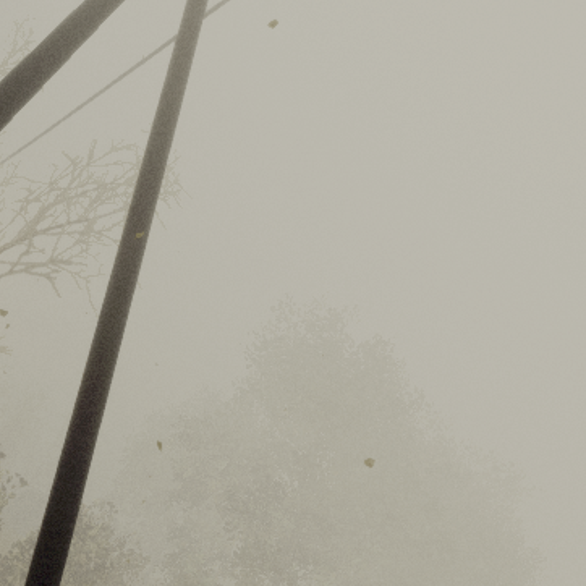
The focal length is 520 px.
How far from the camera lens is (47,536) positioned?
374 centimetres

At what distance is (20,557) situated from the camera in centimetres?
1677

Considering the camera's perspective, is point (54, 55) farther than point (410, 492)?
No

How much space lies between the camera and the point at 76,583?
17.9 metres

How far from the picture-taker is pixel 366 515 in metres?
28.5

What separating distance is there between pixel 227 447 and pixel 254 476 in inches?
151

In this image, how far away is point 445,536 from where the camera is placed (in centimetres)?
2853

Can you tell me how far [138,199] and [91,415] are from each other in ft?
6.25

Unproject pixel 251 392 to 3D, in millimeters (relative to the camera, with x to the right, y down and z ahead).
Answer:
(-2643, 5755, 30726)

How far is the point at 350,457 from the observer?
2827 centimetres

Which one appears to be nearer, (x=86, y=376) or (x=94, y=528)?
(x=86, y=376)

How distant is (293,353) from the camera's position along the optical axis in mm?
29595

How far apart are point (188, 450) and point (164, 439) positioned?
49.7 ft

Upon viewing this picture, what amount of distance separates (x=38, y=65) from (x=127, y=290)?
1.97 m

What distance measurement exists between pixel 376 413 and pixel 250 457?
313 inches

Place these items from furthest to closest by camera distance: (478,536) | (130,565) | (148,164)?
(478,536) > (130,565) > (148,164)

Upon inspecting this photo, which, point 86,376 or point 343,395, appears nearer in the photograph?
point 86,376

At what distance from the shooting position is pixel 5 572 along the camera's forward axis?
1747cm

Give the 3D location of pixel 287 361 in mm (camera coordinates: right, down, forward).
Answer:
(-516, 3507, 27489)

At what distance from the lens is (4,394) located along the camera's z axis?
112 ft

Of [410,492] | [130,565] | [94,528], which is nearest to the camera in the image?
[94,528]

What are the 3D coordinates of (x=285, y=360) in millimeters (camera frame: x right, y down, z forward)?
(-647, 3706, 29735)
